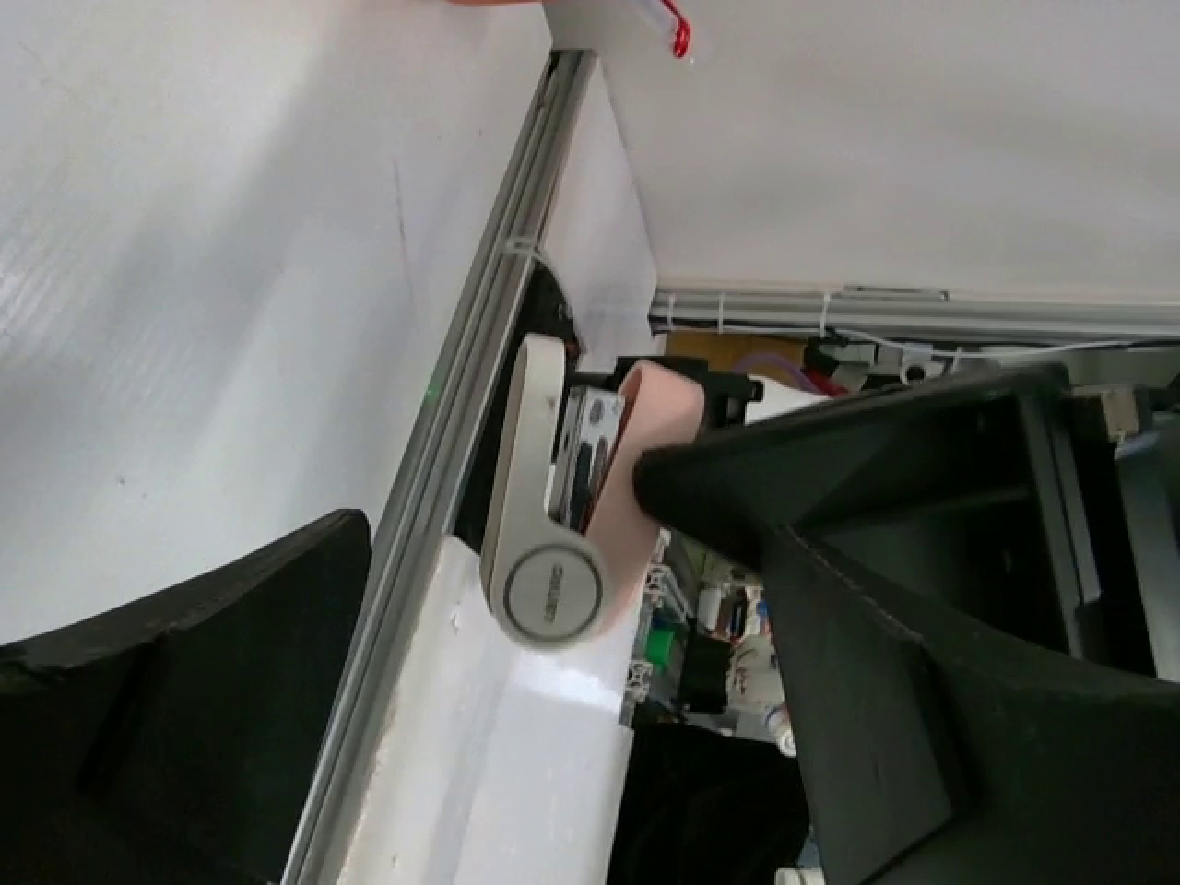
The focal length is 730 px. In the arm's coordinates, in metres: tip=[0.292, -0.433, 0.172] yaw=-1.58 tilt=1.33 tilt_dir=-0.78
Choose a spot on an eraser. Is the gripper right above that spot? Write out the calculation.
Eraser: pixel (554, 565)
Going straight down, the gripper lands at: (48, 484)
Gap right in the picture ≈ 0.011 m
Gap up in the picture ≈ -0.011 m
Picture right, in the arm's axes = (cos(yaw), sin(yaw)) = (cos(-1.58), sin(-1.58)) = (-0.009, -1.000)
Picture up, in the arm's axes = (-sin(yaw), cos(yaw)) = (1.000, -0.009)
Move = gap right * picture right + gap up * picture up = 0.011 * (-0.009, -1.000) + (-0.011) * (1.000, -0.009) = (-0.011, -0.011) m
New position = tip + move = (0.292, -0.433) + (-0.011, -0.011) = (0.281, -0.444) m
Length of the move = sqrt((-0.011)^2 + (-0.011)^2) = 0.016 m
Lined up (within 0.02 m)? 0.016 < 0.02, so yes
